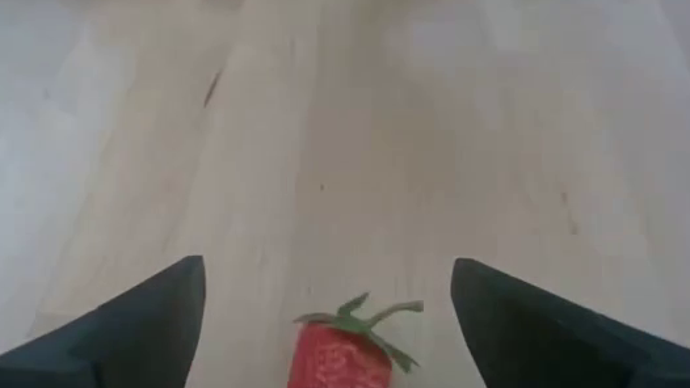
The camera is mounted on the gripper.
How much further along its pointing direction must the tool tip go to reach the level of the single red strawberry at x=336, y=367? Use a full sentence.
The along-axis distance from the fingertips to the single red strawberry at x=336, y=367 works out to 0.8 centimetres.

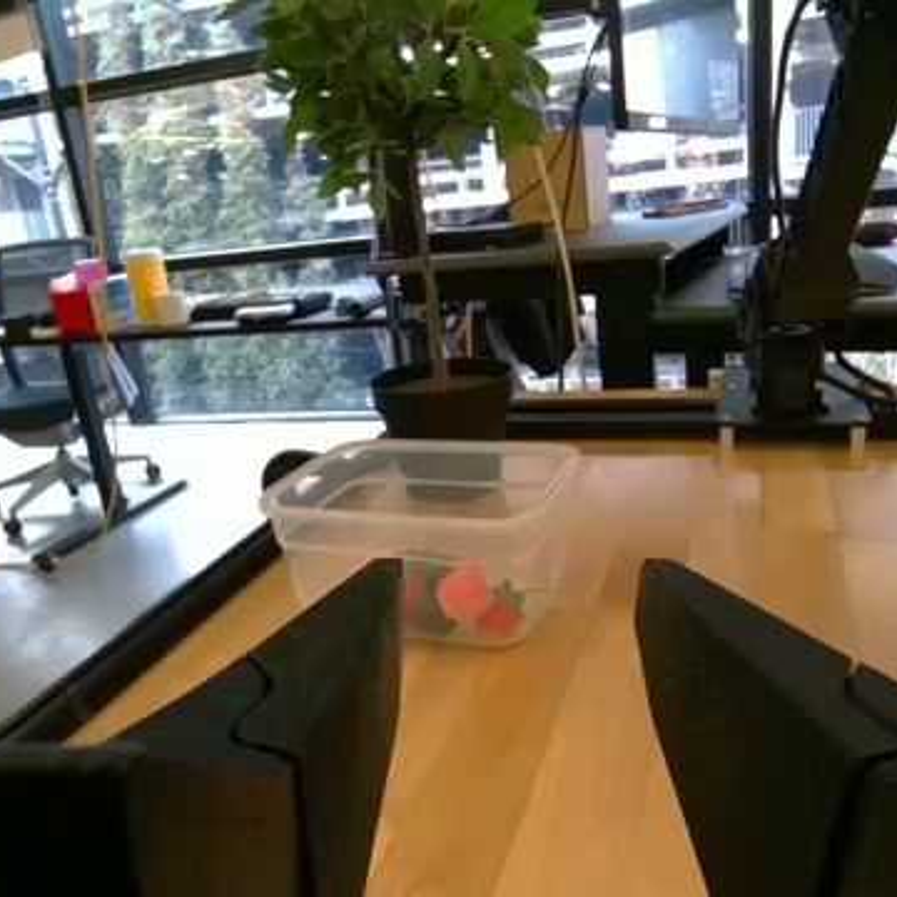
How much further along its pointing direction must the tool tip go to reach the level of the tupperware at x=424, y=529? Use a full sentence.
The along-axis distance from the fingertips to the tupperware at x=424, y=529 works out to 28.7 centimetres.

